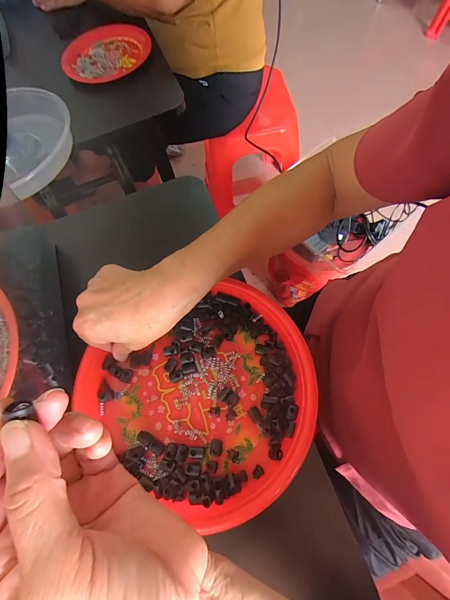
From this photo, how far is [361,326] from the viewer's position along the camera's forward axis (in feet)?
1.047

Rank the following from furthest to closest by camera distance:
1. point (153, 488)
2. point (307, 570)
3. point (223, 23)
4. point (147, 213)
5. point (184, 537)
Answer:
point (223, 23)
point (147, 213)
point (153, 488)
point (307, 570)
point (184, 537)

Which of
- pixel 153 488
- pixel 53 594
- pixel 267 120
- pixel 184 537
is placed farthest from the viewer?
pixel 267 120

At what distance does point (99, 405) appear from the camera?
31.8cm

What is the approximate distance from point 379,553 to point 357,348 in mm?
309

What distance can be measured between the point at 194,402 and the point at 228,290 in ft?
0.416

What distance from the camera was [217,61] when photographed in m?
0.678

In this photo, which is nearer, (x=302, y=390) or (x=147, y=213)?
(x=302, y=390)

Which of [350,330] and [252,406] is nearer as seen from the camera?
[252,406]

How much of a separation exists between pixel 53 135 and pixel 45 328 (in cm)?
37.5

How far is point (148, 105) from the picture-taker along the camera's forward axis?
49.2cm

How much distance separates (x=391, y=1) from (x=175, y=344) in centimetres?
277.6

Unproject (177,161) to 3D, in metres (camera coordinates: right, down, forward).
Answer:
(-0.228, -0.672, 1.419)

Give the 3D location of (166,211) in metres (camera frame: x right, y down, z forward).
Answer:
(-0.085, -0.128, 0.427)

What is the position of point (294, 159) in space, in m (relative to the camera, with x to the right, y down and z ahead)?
(0.220, -0.445, 0.930)

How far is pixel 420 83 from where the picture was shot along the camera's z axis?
211.2 centimetres

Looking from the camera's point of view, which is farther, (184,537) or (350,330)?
(350,330)

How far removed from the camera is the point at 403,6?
6.244 ft

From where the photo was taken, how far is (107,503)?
0.152m

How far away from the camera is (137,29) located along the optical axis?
56.6 cm

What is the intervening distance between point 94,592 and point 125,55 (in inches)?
29.18

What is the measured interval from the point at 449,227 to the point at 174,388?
27.9 cm

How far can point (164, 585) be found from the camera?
0.381 ft
